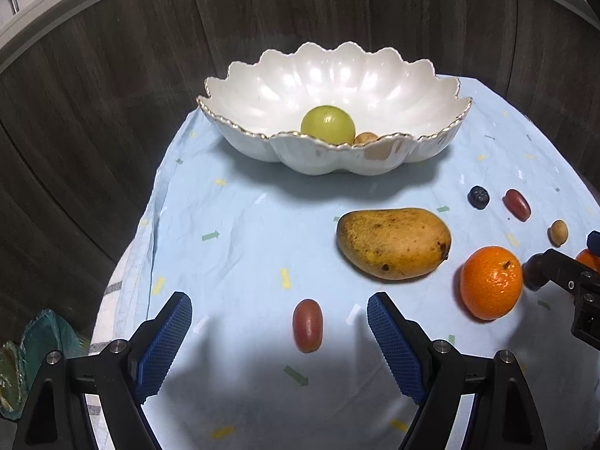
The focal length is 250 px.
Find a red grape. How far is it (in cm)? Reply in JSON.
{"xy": [306, 325], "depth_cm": 13.1}
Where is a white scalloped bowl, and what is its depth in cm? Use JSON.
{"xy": [406, 82], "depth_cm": 26.5}
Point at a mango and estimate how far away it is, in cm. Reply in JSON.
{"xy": [394, 243], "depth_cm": 13.4}
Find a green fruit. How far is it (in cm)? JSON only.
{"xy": [327, 125], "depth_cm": 19.1}
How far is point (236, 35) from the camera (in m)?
0.368
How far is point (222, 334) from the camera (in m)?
0.144
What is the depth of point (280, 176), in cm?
22.6
